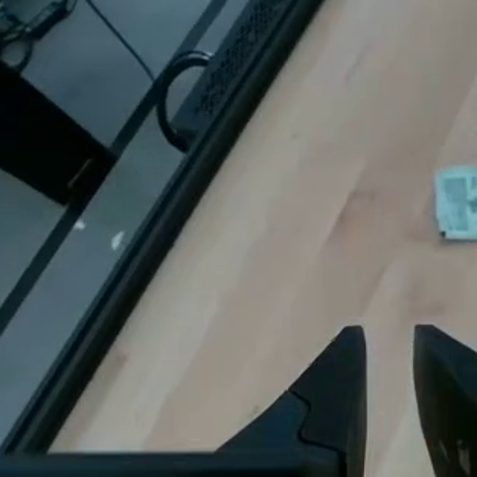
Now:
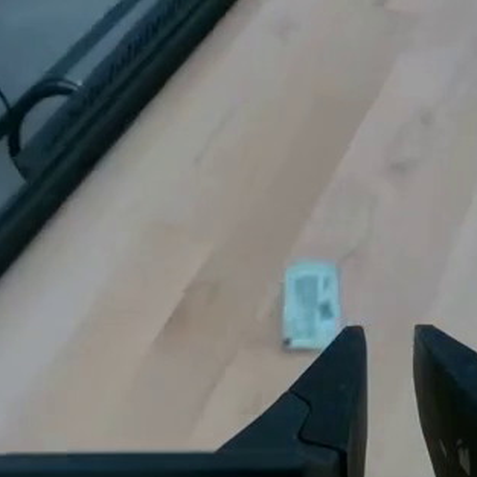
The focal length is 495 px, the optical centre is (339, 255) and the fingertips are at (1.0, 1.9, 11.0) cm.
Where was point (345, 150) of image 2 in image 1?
out of view
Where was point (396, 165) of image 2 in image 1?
out of view
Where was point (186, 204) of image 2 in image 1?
[339, 128]
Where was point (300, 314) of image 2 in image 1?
[452, 210]
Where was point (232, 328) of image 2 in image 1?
[391, 225]
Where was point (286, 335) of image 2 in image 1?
[441, 228]
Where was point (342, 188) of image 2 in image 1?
out of view
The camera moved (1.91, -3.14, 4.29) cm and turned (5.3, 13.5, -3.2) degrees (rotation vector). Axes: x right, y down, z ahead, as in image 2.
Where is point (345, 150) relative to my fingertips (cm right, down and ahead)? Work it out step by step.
In image 1: out of view, so can't triangulate
Depth by eye ≈ 35.3 cm
Right of the camera = (x - centre x) × depth / focal length = (345 - 339) × 35.3 / 495 = 0.4 cm
Down from the camera = (y - centre y) × depth / focal length = (150 - 255) × 35.3 / 495 = -7.5 cm
Offset = (right, down, depth) - fingertips = (0.4, -7.5, 35.3) - (1.0, 1.9, 11.0) = (-0.6, -9.4, 24.3) cm
Between the fingers? no
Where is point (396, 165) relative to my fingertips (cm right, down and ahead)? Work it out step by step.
In image 1: out of view, so can't triangulate
Depth by eye ≈ 34.5 cm
Right of the camera = (x - centre x) × depth / focal length = (396 - 339) × 34.5 / 495 = 4.0 cm
Down from the camera = (y - centre y) × depth / focal length = (165 - 255) × 34.5 / 495 = -6.3 cm
Offset = (right, down, depth) - fingertips = (4.0, -6.3, 34.5) - (1.0, 1.9, 11.0) = (3.0, -8.2, 23.5) cm
Between the fingers? no
